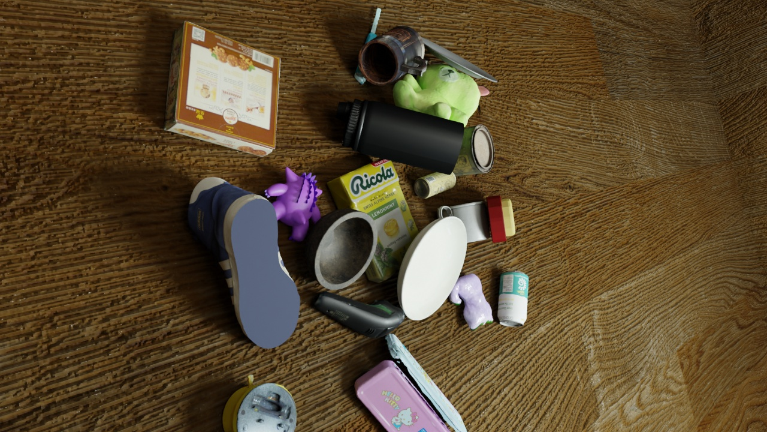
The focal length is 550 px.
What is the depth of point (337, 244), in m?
0.775
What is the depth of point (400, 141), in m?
0.834
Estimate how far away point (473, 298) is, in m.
0.986
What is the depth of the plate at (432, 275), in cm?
91.0
